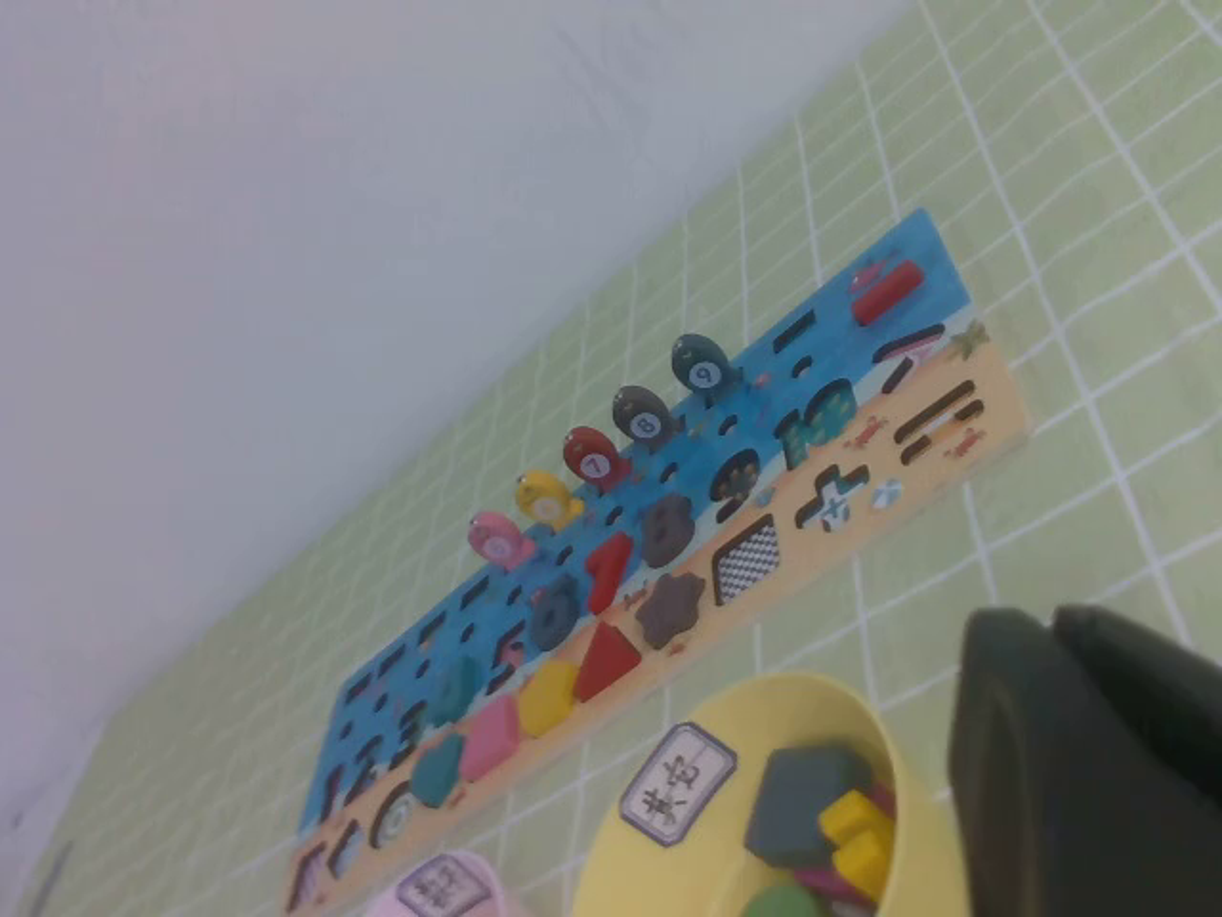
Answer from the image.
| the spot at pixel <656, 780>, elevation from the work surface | 3.7cm |
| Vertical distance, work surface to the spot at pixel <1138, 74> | 0.0cm |
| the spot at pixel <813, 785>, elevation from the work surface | 2.6cm |
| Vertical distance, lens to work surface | 25.5cm |
